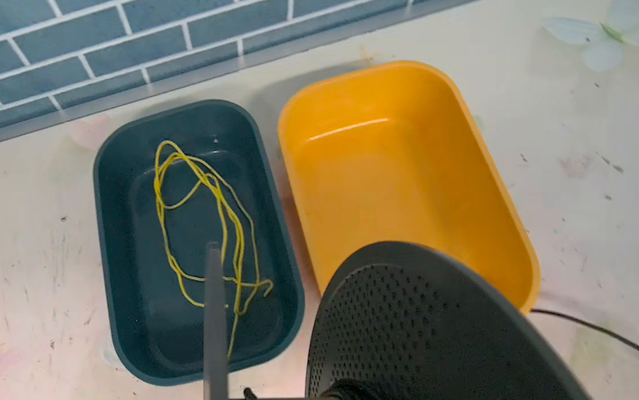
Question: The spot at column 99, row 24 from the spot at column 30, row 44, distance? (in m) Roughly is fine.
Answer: Approx. 0.08 m

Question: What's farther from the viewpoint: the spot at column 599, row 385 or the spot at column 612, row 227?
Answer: The spot at column 612, row 227

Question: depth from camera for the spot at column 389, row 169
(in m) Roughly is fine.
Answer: Approx. 0.44 m

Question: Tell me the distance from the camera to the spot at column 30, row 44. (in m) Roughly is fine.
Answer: Approx. 0.39 m

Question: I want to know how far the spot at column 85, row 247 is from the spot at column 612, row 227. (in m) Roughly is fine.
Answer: Approx. 0.52 m

